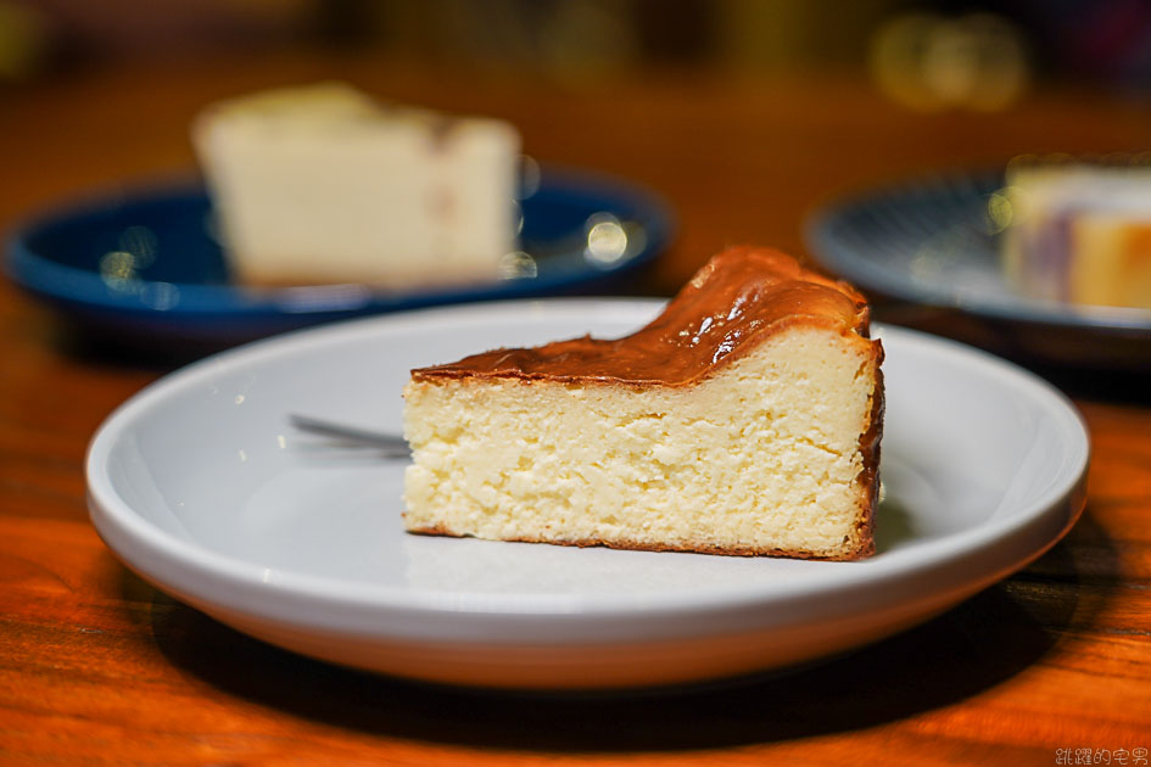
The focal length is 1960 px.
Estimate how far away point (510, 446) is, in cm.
36.8
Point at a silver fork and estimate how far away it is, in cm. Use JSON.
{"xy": [352, 435], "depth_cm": 40.7}
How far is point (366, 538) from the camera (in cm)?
36.4
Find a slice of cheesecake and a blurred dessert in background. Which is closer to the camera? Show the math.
Slice of cheesecake: pixel (668, 426), depth ≈ 36.1 cm
Blurred dessert in background: pixel (358, 190), depth ≈ 59.7 cm
Compare the depths: 36.1 < 59.7
Answer: slice of cheesecake
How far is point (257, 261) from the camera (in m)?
0.609
